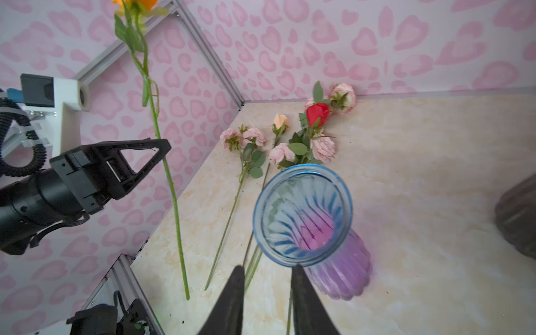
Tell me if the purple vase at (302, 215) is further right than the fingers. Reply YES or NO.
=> YES.
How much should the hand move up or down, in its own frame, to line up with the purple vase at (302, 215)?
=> Down by 2.4 inches.
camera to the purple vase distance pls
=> 8.9 inches.
